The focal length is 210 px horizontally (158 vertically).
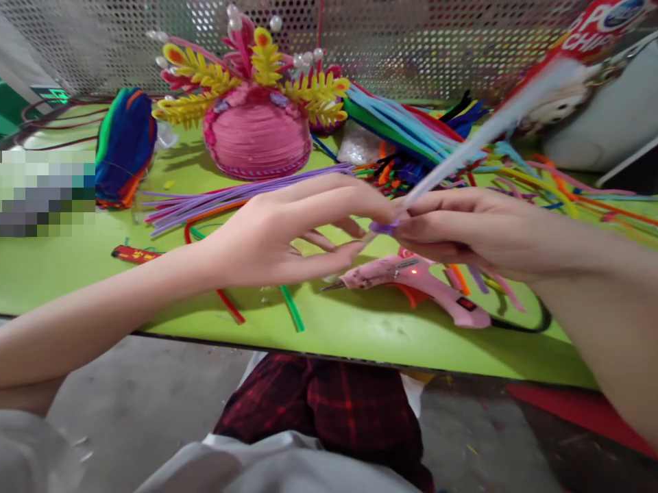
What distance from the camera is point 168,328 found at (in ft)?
0.603

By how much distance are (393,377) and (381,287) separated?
0.760ft

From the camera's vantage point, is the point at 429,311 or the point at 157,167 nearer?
the point at 429,311

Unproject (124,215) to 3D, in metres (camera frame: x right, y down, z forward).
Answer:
(-0.290, -0.060, 0.260)

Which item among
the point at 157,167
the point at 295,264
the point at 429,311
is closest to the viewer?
the point at 295,264

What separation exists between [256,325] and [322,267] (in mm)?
124

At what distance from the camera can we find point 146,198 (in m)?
0.278

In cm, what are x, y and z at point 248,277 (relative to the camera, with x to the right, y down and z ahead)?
(-5.0, 2.6, 12.6)

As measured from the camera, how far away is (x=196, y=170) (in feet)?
1.063

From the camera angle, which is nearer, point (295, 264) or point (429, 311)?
point (295, 264)

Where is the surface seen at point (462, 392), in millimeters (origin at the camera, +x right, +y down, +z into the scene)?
(506, 755, 937)

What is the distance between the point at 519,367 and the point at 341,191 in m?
0.256

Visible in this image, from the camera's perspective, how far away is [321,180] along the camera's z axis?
0.125m

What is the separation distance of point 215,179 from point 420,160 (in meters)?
0.299

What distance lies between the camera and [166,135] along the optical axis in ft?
1.170

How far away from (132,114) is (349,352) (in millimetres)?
536

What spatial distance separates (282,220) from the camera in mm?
106

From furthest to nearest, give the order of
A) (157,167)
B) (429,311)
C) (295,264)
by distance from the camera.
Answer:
(157,167), (429,311), (295,264)

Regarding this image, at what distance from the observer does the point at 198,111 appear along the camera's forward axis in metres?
0.284

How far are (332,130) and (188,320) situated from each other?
463mm

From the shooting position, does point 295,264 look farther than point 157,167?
No

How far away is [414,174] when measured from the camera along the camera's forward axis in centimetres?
30.0

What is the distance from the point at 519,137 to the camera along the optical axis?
1.348ft
